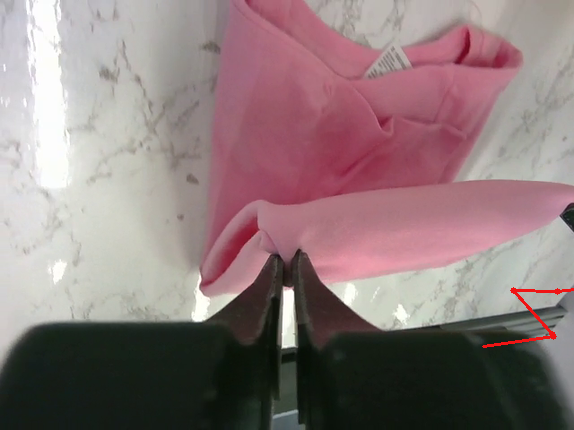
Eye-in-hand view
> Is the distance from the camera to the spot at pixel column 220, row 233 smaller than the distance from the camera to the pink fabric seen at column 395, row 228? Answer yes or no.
No.
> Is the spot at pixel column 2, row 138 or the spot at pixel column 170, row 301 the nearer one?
The spot at pixel column 2, row 138.
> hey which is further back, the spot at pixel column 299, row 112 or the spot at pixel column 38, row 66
The spot at pixel column 299, row 112.
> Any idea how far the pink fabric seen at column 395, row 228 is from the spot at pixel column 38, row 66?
211 mm.
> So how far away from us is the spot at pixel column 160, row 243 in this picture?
279 mm.
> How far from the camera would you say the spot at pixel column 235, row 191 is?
267 mm.
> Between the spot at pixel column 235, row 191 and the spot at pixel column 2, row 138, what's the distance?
143 mm.
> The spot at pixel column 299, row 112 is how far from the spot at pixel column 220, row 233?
114 mm.
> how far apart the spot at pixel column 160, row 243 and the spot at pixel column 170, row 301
67 mm.
